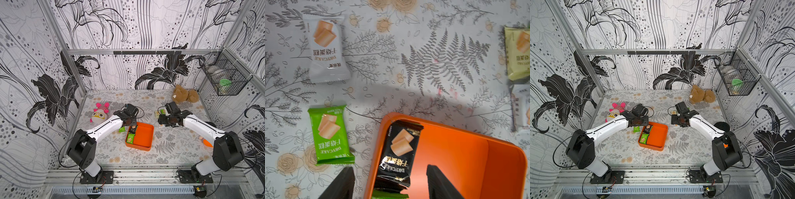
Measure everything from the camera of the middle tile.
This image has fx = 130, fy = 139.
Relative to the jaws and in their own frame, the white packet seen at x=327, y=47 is 83 millimeters to the left, 64 millimeters up and 127 millimeters forward.
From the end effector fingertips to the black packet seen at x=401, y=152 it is 77 millimeters.
